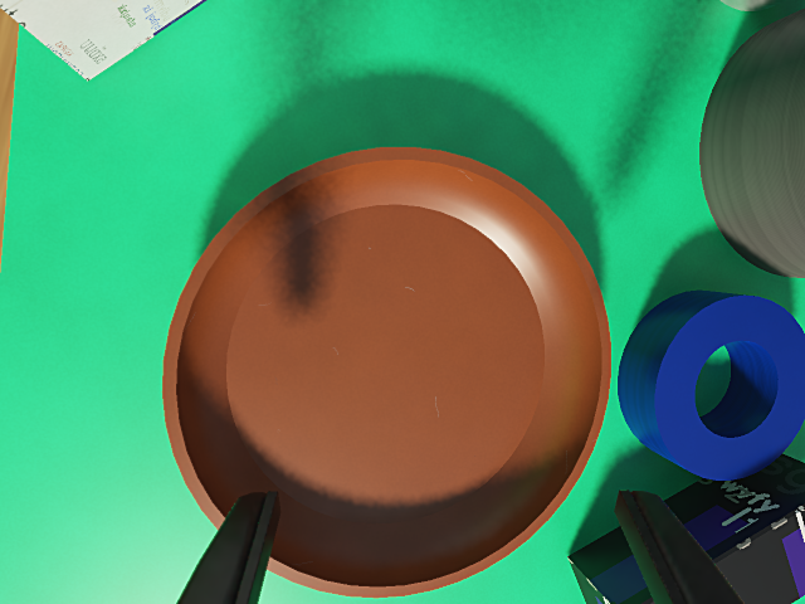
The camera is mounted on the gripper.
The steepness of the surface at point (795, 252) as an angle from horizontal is 90°.
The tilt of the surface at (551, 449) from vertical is 39°.
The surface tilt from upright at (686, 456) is 90°.
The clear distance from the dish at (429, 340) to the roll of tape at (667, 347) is 1.7 centimetres.
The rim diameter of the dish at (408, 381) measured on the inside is 11.8 centimetres.
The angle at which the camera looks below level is 76°.
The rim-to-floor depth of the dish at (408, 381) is 1.5 centimetres.
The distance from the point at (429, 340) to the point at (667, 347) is 7.4 centimetres.
